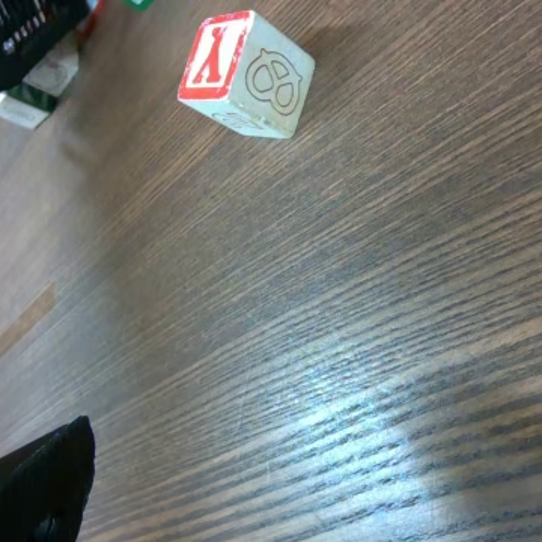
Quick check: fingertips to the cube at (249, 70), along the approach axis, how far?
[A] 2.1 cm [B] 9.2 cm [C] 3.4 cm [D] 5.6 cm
[B]
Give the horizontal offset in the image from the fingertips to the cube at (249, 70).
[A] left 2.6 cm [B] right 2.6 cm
[A]
